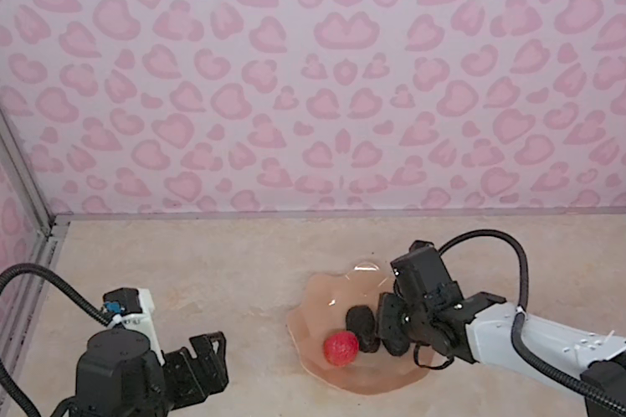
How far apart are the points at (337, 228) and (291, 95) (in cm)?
27.3
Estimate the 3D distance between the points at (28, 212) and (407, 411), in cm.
81.2
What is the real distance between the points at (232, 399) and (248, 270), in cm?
26.4
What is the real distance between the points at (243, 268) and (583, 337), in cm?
68.2
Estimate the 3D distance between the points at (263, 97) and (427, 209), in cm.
40.9
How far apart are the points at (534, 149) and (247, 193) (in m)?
0.549
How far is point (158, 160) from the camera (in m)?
1.166
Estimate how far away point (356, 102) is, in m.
1.079
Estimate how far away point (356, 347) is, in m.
0.984
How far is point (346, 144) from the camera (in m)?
1.145
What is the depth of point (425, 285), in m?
0.775
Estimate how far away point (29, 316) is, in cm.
111.6
